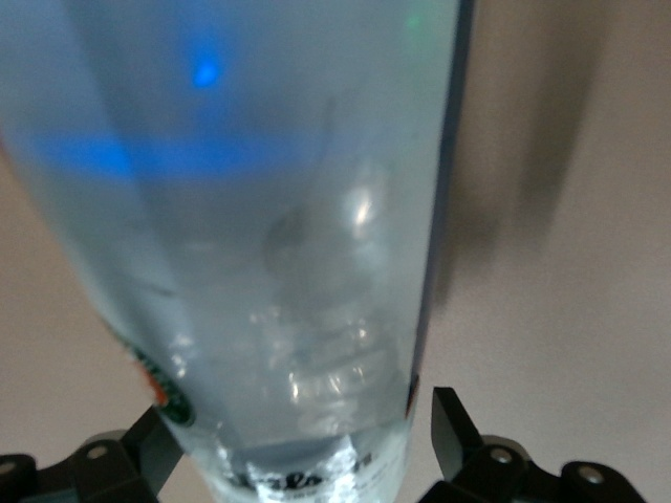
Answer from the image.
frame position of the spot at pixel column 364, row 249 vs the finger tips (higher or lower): higher
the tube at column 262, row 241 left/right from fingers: 10 millimetres to the left
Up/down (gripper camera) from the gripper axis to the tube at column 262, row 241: up
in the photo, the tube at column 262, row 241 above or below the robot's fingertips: above
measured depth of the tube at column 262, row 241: 107 millimetres
